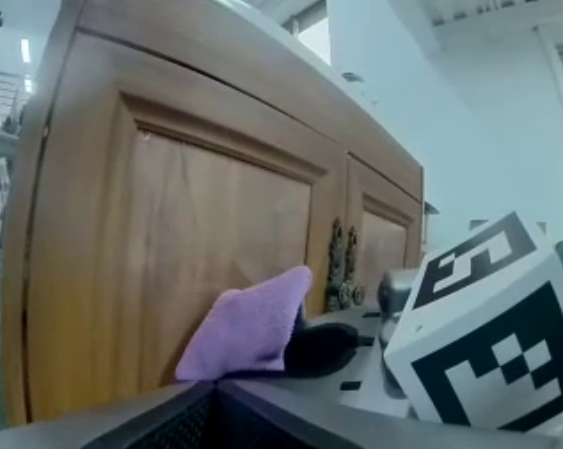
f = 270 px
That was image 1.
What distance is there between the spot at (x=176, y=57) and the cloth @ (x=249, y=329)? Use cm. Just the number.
18.3

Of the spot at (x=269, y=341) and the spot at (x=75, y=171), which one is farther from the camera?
spot at (x=269, y=341)

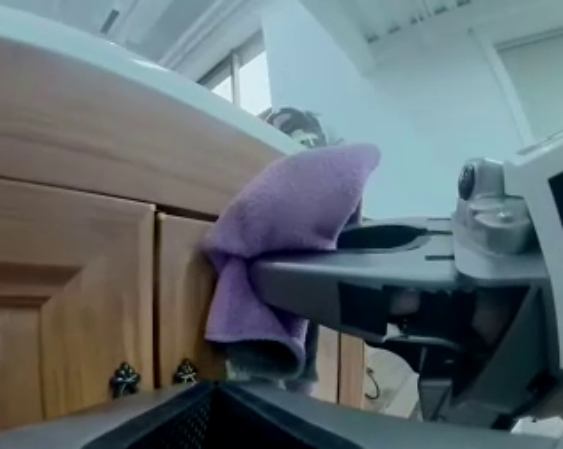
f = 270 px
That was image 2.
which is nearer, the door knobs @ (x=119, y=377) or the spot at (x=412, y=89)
door knobs @ (x=119, y=377)

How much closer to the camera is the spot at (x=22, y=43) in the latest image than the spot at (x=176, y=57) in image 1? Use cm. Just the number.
8.1

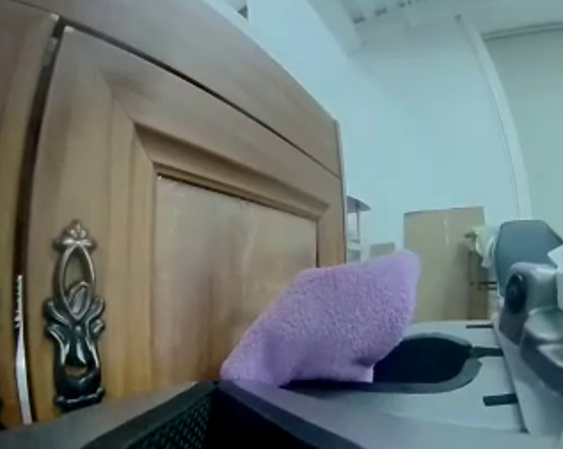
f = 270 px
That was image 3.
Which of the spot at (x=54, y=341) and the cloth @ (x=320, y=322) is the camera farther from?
cloth @ (x=320, y=322)

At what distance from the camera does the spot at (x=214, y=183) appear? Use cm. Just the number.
13.7

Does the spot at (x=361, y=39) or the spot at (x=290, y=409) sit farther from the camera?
spot at (x=361, y=39)

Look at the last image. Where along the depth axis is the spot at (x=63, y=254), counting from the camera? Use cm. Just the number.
6.4

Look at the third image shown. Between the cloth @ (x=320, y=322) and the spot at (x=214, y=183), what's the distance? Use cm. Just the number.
8.5

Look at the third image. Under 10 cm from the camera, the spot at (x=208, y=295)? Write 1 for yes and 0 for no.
0

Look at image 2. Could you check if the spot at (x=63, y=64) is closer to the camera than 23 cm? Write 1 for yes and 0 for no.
1

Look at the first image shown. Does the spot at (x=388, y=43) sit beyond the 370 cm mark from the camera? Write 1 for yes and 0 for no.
0

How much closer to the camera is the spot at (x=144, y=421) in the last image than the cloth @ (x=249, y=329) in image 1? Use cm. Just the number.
9.1

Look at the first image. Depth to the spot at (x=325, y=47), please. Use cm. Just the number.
374.5

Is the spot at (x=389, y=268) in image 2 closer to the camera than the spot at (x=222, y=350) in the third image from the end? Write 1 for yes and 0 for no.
1

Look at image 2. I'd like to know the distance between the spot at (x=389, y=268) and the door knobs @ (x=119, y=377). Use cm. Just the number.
12.4

